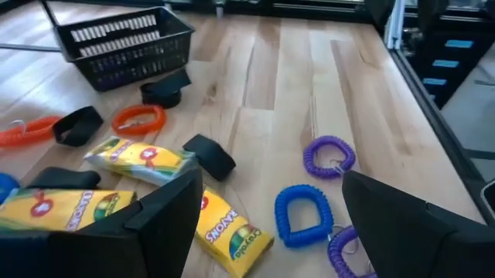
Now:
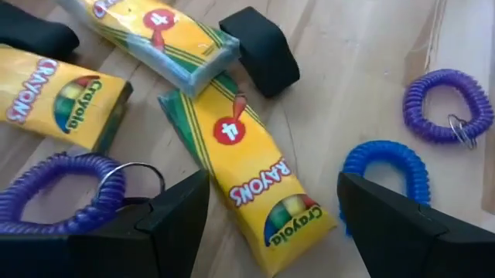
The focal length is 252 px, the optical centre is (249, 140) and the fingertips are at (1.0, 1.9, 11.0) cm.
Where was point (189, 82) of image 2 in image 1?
[170, 181]
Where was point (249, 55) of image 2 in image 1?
[202, 159]
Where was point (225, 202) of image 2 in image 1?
[205, 245]
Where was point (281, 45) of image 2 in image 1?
[219, 149]
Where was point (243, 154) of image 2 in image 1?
[209, 213]
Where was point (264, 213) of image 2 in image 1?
[227, 241]
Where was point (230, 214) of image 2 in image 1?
[211, 254]
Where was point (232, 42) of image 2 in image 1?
[191, 155]
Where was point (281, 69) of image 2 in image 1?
[222, 162]
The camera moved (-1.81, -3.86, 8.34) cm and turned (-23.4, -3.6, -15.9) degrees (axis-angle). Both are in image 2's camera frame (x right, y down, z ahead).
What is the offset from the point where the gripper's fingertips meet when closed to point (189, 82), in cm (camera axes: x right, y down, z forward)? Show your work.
Match in image 1: (170, 181)
Lens distortion: small
With the camera's turn undone = (170, 181) rotated by (23.4, 3.6, 15.9) degrees = (191, 56)
Parallax in y = 56 - 82 = -26 px
Pixels from centre = 56 - 140 = -84 px
Depth = (focal length · move down - pixels from centre · move ahead) / parallax = (252 · (-3.86) - (-84) · 8.34) / (-26) = (-972.72 - (-700.56)) / (-26) = -272.16 / (-26) = 10.5 cm
Right of the camera = (x - centre x) · depth / focal length = (189 - 249) · 10.5 / 252 = -2.5 cm
Down from the camera = (y - centre y) · depth / focal length = (82 - 140) · 10.5 / 252 = -2.4 cm
From the fingertips = (right, down, depth) - fingertips = (-2.5, -2.4, 10.5) - (1.0, 1.9, 11.0) = (-3.5, -4.3, -0.5) cm
Between the fingers? no
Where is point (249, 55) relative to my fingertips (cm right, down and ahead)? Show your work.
Match in image 1: (202, 159)
Lens distortion: small
With the camera's turn undone = (202, 159) rotated by (23.4, 3.6, 15.9) degrees = (227, 42)
Parallax in x = 227 - 249 = -22 px
Pixels from centre = 227 - 249 = -22 px
Depth = (focal length · move right - pixels from centre · move ahead) / parallax = (252 · (-1.81) - (-22) · 8.34) / (-22) = (-456.12 - (-183.48)) / (-22) = -272.64 / (-22) = 12.4 cm
Right of the camera = (x - centre x) · depth / focal length = (249 - 249) · 12.4 / 252 = 0.0 cm
Down from the camera = (y - centre y) · depth / focal length = (55 - 140) · 12.4 / 252 = -4.2 cm
From the fingertips = (right, down, depth) - fingertips = (0.0, -4.2, 12.4) - (1.0, 1.9, 11.0) = (-1.0, -6.1, 1.4) cm
Between the fingers? no
